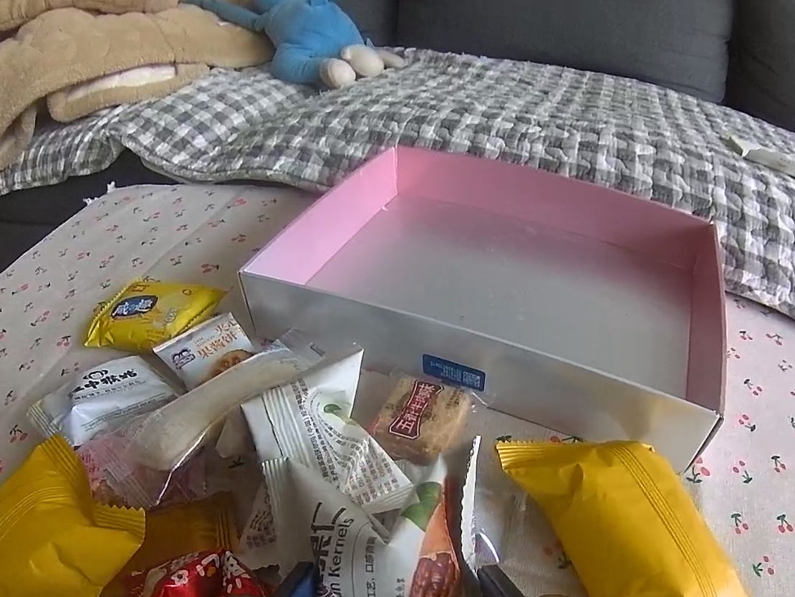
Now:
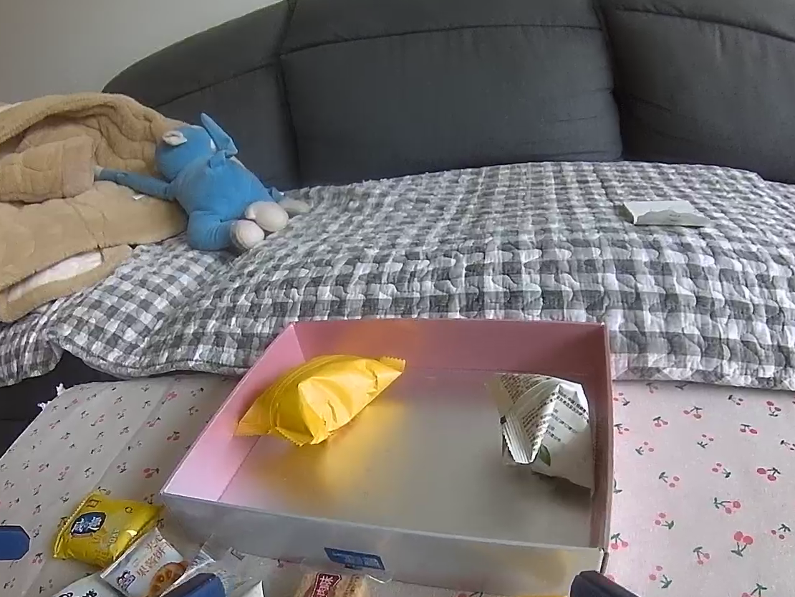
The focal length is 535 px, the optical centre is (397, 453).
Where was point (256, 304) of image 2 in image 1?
[351, 129]
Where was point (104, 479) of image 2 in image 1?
[153, 269]
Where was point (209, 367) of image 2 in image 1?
[289, 179]
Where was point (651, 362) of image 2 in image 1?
[745, 279]
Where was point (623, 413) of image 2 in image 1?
hidden
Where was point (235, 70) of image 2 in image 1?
out of view
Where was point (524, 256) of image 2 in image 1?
[639, 149]
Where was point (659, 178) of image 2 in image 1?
[760, 131]
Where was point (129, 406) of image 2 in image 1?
[190, 207]
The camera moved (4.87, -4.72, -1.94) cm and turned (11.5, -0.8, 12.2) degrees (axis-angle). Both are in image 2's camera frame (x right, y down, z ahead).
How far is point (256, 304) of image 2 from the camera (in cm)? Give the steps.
In image 1: (351, 129)
Lens distortion: too large to triangulate
Depth by eye: about 49.6 cm
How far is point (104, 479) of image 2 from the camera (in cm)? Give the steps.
In image 1: (153, 269)
Lens distortion: too large to triangulate
Depth by eye: about 41.1 cm
